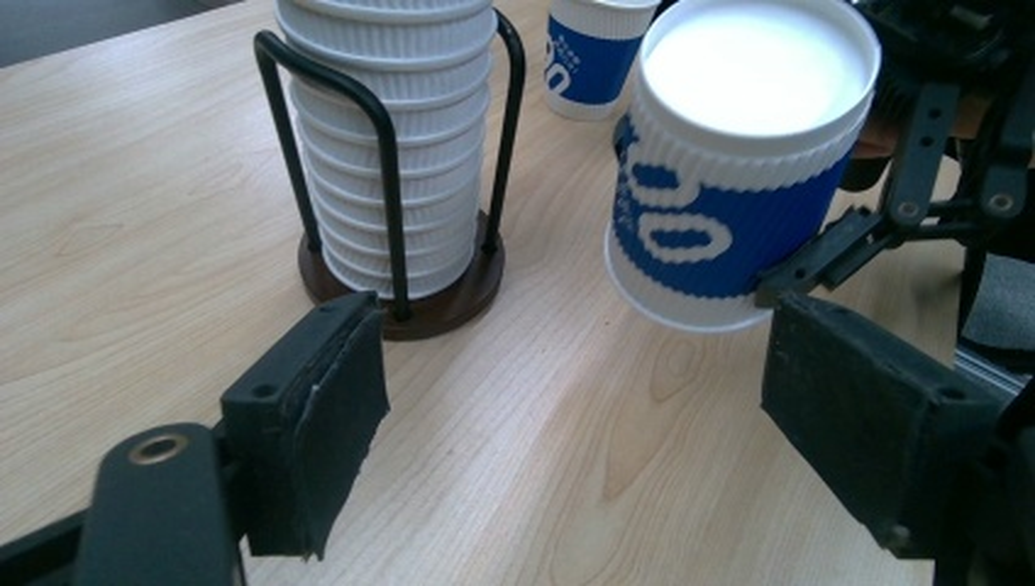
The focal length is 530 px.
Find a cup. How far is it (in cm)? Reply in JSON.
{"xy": [753, 91], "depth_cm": 13.2}
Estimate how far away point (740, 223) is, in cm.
14.5
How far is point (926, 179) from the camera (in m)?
0.156
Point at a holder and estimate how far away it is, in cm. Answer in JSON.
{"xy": [418, 318], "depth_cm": 25.6}
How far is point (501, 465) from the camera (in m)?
0.226
